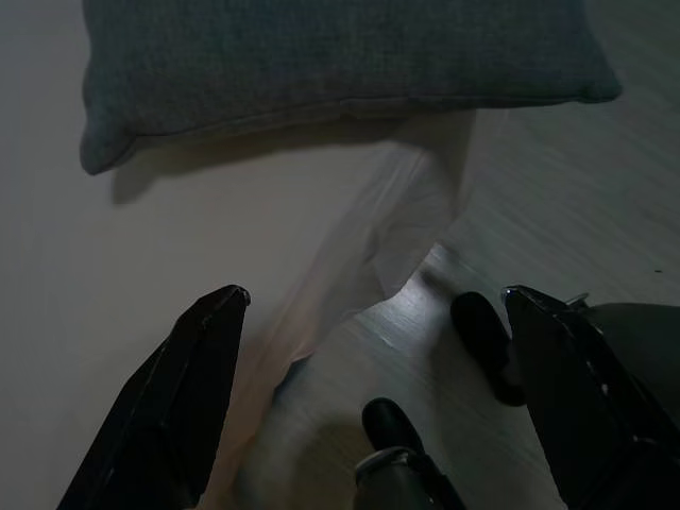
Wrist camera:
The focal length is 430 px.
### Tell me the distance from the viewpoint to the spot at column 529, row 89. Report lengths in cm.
22.6 centimeters.

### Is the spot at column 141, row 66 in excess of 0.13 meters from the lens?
Yep.

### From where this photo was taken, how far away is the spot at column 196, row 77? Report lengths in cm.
20.6 centimeters.

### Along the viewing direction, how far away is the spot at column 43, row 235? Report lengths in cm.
27.2 centimeters.

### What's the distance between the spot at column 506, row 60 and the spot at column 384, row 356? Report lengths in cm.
55.3 centimeters.

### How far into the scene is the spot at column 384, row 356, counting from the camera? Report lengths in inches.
27.5 inches.

